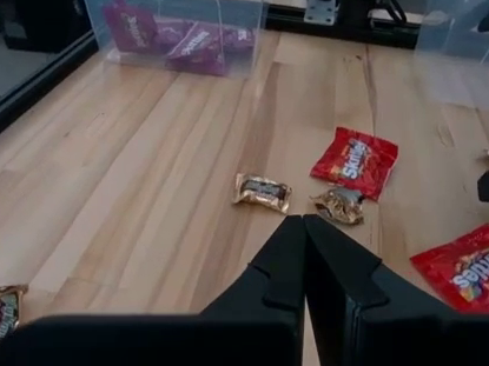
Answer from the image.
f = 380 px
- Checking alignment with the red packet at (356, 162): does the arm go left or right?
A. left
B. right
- B
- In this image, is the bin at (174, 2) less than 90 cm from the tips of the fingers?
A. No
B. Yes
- B
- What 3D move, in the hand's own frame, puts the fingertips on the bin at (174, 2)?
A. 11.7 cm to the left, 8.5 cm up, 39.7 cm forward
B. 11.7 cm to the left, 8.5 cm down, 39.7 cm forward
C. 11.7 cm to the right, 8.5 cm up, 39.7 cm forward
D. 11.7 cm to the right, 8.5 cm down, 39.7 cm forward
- A
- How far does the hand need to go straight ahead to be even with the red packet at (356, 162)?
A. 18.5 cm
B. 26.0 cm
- B
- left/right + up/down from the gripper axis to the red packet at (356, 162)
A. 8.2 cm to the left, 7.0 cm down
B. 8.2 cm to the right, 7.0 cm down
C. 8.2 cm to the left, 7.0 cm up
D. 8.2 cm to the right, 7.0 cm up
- B
